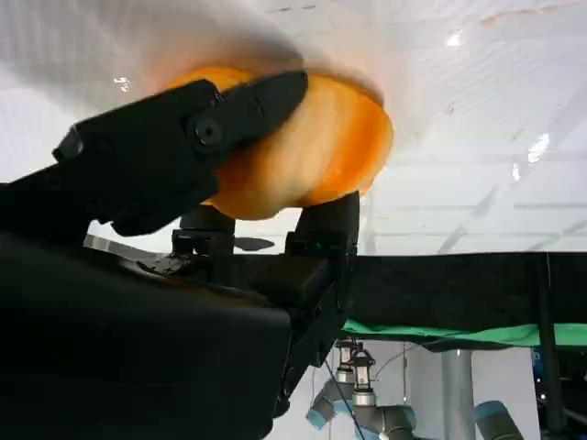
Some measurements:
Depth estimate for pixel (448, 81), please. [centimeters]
14.3 centimetres

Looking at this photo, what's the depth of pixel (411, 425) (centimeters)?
114.3 centimetres

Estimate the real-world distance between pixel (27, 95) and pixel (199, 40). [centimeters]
10.7 centimetres

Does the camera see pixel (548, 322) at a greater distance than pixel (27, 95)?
yep

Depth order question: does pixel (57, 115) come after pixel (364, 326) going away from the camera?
nope

